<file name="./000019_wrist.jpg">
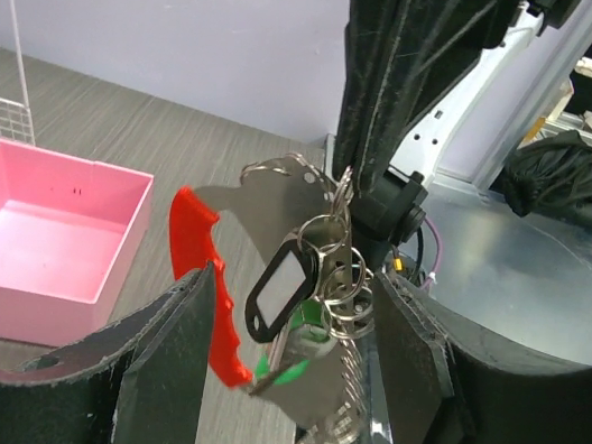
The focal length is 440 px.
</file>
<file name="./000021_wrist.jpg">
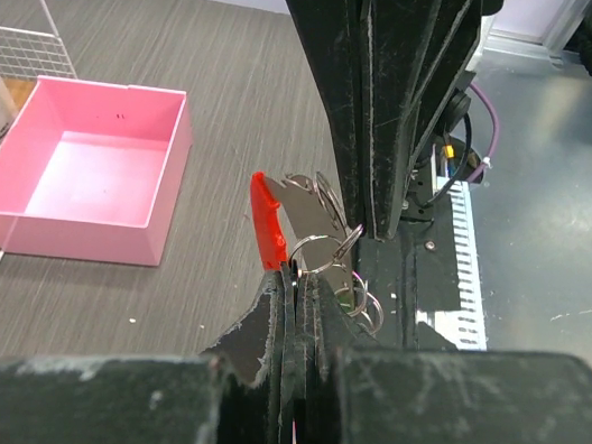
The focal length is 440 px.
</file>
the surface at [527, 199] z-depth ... 0.52 metres
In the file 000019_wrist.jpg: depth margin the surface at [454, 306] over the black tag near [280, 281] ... 0.39 metres
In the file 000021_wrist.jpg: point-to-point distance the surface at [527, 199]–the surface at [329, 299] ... 0.49 metres
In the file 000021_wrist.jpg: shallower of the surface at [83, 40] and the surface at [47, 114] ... the surface at [47, 114]
